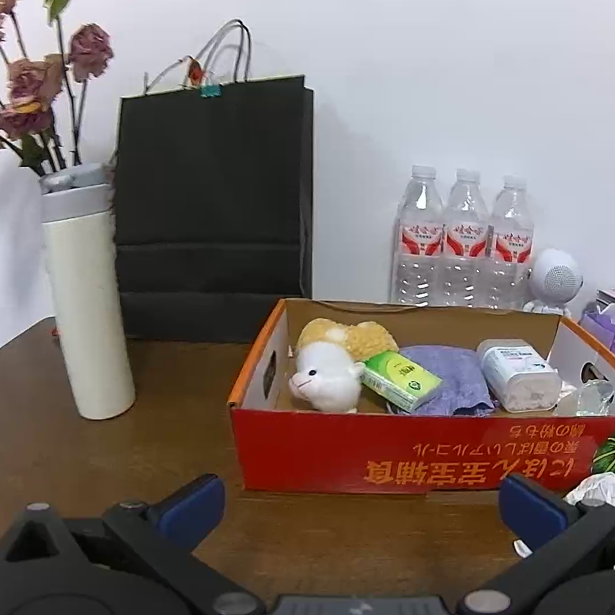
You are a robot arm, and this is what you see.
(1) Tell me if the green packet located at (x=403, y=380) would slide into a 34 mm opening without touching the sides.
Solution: no
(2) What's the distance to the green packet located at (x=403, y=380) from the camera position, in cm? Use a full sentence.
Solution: The z-distance from the camera to the green packet located at (x=403, y=380) is 37.6 cm.
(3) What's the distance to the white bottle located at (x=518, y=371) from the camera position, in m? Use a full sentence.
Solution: The distance from the camera to the white bottle located at (x=518, y=371) is 0.388 m.
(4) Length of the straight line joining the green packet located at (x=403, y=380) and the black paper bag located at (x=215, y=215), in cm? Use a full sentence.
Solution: From the green packet located at (x=403, y=380) to the black paper bag located at (x=215, y=215) it is 29.7 cm.
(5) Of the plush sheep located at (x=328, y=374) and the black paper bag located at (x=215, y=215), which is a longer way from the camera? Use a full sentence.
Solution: For the plush sheep located at (x=328, y=374) versus the black paper bag located at (x=215, y=215), the deeper object is the black paper bag.
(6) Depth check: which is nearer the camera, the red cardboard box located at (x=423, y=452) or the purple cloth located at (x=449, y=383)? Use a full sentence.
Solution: Of the red cardboard box located at (x=423, y=452) and the purple cloth located at (x=449, y=383), the lower depth value goes to the red cardboard box.
